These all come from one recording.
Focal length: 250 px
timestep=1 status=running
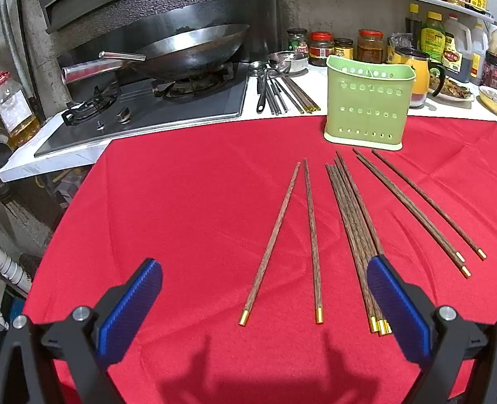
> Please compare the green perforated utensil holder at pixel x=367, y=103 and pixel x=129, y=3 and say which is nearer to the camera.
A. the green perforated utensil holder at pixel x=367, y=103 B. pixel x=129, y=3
A
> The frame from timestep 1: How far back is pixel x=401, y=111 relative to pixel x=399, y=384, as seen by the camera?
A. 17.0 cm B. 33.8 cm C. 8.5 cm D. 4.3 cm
A
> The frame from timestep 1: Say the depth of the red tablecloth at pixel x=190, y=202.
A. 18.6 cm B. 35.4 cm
B
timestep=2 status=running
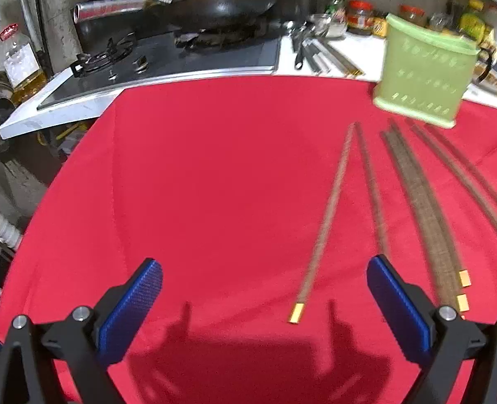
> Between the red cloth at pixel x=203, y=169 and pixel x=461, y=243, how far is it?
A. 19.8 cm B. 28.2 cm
B
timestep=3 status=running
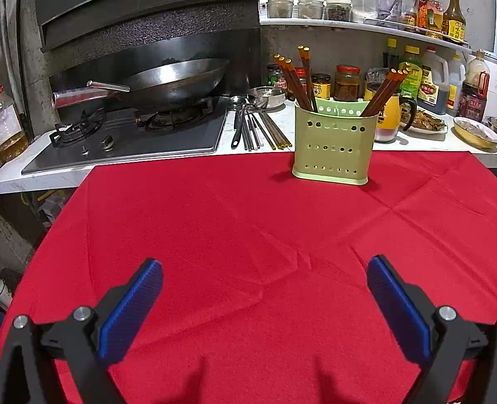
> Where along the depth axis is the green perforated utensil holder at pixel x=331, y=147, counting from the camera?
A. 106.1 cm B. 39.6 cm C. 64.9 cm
B
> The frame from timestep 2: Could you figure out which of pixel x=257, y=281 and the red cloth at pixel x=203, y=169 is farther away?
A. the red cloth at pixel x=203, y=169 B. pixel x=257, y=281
A
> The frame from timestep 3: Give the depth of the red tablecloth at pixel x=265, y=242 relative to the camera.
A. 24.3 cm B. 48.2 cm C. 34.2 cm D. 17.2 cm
C
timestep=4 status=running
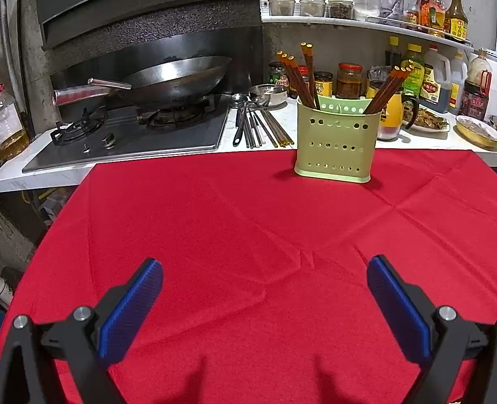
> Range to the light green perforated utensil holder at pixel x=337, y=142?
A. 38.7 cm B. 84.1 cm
A
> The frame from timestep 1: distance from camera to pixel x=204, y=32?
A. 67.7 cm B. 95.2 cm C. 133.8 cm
A
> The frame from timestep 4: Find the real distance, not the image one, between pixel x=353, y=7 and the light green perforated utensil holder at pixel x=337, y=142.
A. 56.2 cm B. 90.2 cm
A
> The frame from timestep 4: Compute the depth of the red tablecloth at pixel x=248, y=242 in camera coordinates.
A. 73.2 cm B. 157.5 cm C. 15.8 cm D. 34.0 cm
D
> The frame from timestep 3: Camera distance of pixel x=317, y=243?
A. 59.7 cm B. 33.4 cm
B
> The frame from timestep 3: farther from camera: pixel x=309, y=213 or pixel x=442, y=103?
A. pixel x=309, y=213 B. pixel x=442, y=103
B
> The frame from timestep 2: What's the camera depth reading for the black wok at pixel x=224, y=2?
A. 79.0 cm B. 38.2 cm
B
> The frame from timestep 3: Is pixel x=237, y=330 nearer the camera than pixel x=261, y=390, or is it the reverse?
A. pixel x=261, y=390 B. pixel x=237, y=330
A
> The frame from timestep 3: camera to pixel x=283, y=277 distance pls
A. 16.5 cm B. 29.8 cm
B
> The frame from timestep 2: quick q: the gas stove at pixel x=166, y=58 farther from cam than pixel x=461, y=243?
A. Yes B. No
A
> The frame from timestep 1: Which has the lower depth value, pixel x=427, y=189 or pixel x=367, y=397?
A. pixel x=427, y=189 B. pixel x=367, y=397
B
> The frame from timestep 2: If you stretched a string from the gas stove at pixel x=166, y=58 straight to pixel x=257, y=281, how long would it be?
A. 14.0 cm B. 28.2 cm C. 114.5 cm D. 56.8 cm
D
